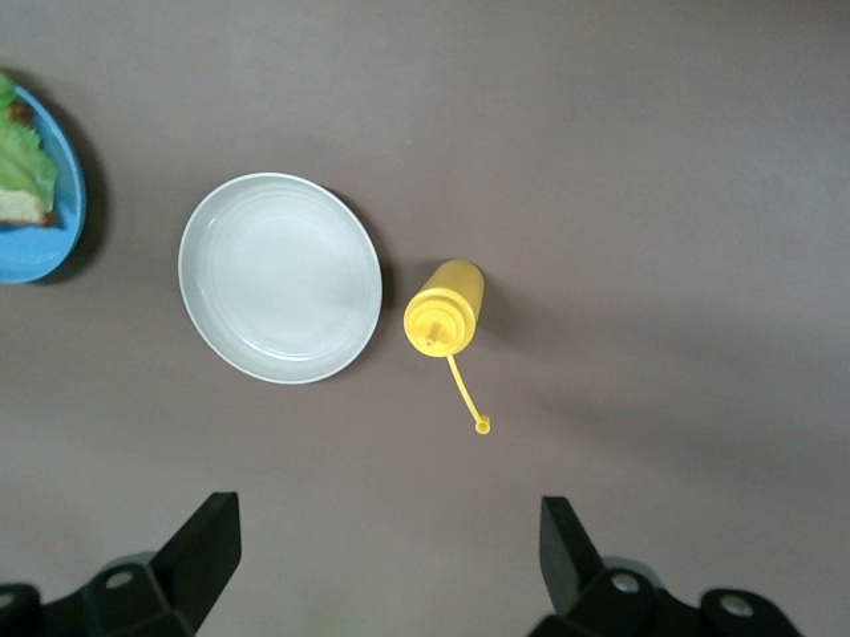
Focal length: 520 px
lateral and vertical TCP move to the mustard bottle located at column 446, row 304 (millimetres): 24 to the right / 50 up
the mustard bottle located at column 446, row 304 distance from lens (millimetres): 330
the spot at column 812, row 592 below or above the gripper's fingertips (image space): below
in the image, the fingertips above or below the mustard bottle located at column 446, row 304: below
